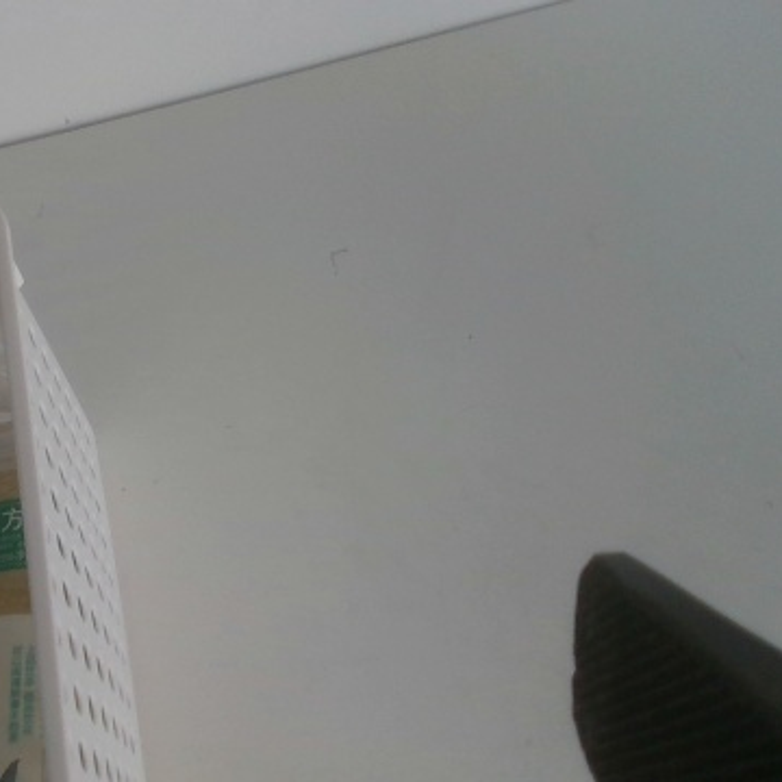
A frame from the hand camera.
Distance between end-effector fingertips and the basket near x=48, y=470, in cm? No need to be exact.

18

